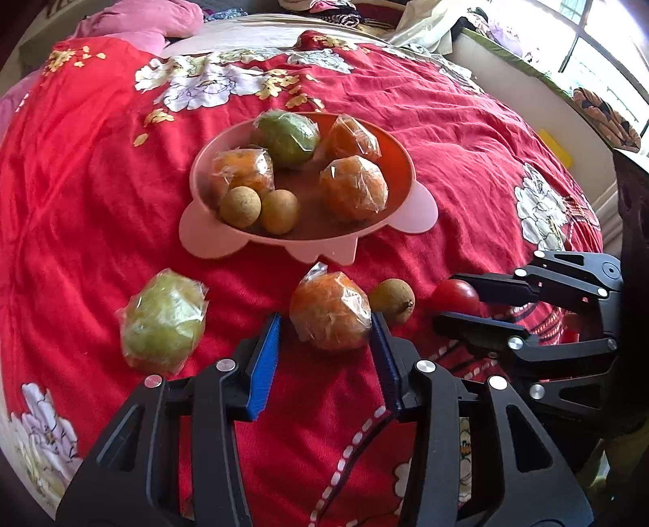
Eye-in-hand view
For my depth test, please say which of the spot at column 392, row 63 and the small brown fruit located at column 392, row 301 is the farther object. spot at column 392, row 63
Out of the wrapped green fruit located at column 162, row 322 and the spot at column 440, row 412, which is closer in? spot at column 440, row 412
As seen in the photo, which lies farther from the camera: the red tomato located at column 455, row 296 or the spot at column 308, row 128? spot at column 308, row 128
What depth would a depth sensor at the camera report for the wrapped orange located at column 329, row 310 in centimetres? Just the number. 10.3
